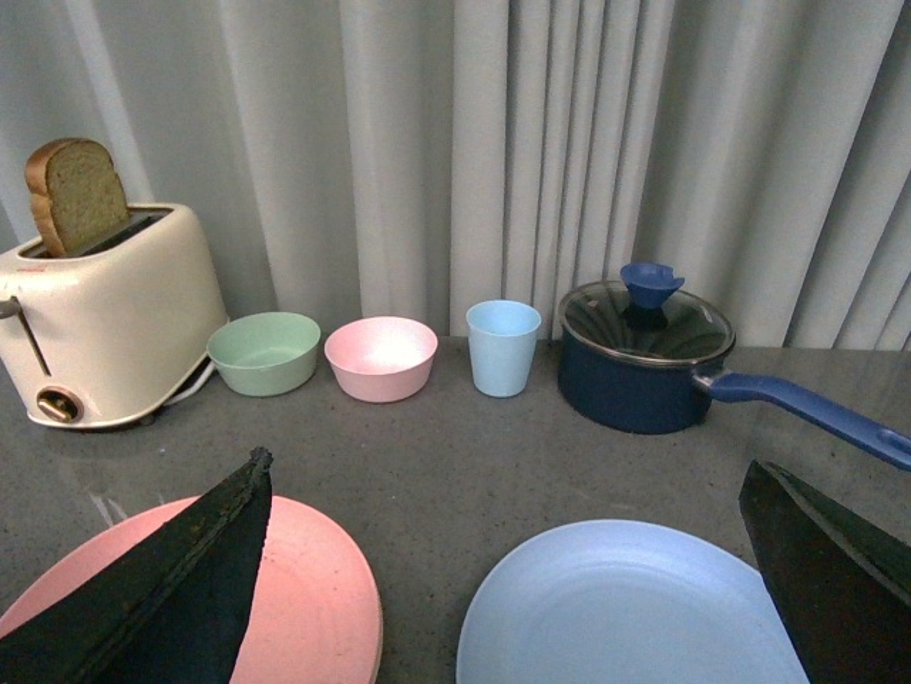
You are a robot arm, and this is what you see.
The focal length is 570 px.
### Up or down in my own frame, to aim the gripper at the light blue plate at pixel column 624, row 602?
To aim directly at the light blue plate at pixel column 624, row 602, the end effector must shift, in its own frame, down.

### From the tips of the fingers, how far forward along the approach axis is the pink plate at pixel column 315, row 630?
Around 13.9 cm to go.

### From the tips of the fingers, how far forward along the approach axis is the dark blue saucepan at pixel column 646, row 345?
Around 37.2 cm to go.

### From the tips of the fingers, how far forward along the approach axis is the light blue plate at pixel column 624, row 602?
Around 16.7 cm to go.

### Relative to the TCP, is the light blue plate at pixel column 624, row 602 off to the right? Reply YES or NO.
YES

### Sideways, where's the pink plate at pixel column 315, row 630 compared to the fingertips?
9.6 cm to the left, roughly.

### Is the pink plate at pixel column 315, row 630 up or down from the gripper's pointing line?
To aim directly at the pink plate at pixel column 315, row 630, the end effector must shift, in its own frame, down.

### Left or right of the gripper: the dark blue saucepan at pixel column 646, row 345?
Right.

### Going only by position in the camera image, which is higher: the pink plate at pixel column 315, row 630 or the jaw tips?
In the camera image, the jaw tips appear higher than the pink plate at pixel column 315, row 630.

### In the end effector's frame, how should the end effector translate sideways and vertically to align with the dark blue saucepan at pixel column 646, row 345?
Shift 16.4 cm to the right and 18.5 cm down.

